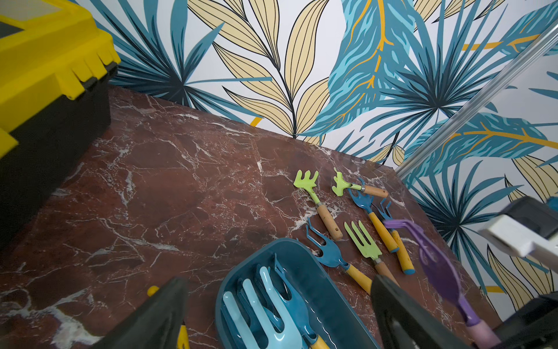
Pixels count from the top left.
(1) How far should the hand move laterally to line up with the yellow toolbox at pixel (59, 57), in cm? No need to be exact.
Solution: 25 centimeters to the left
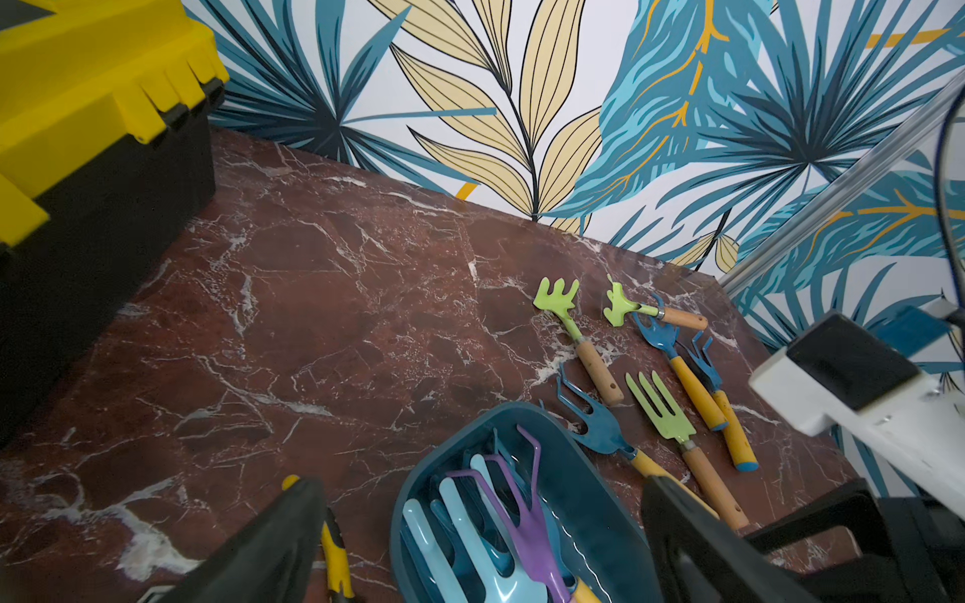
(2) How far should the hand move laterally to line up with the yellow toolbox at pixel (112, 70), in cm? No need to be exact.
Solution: 23 centimeters to the left
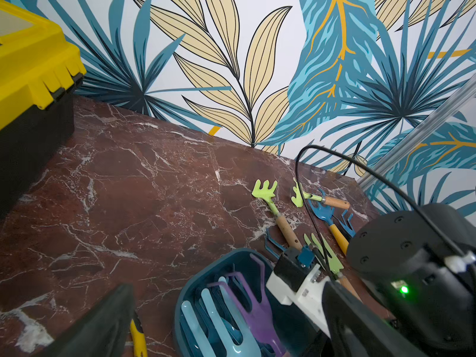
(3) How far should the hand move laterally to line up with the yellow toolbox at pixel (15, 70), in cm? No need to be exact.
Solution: 23 centimeters to the left
